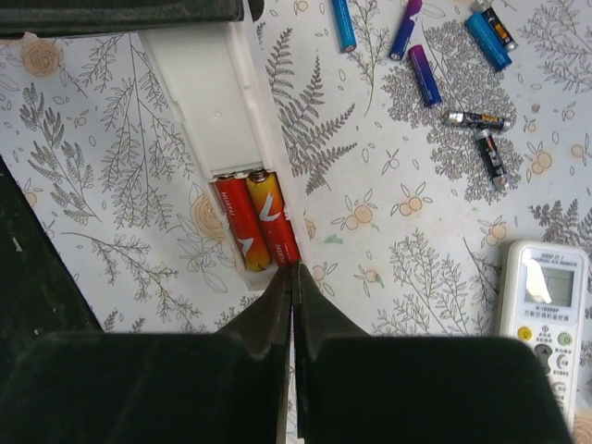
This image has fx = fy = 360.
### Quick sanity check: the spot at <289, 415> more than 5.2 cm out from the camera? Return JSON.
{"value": true}

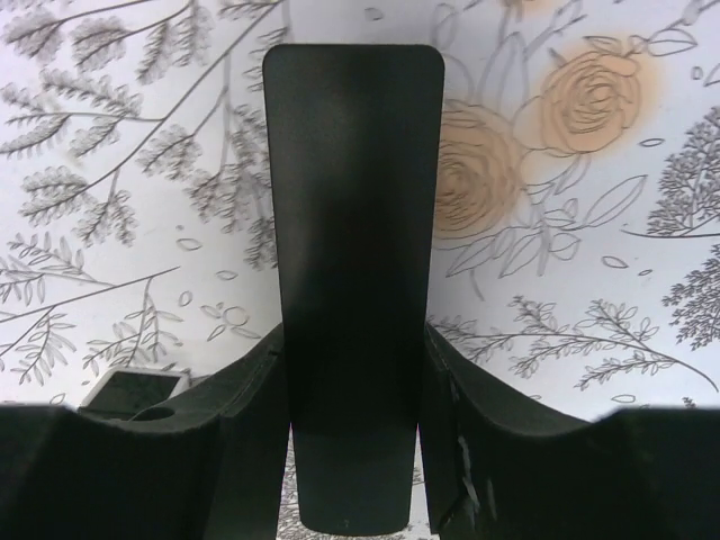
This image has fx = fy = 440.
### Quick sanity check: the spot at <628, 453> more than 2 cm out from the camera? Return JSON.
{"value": true}

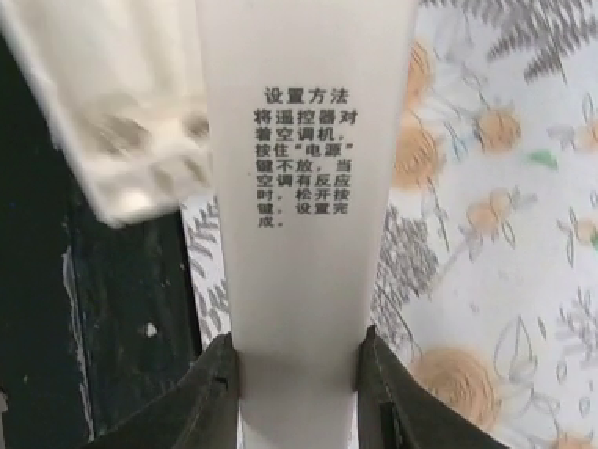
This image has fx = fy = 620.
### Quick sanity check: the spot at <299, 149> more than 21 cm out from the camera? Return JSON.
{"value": false}

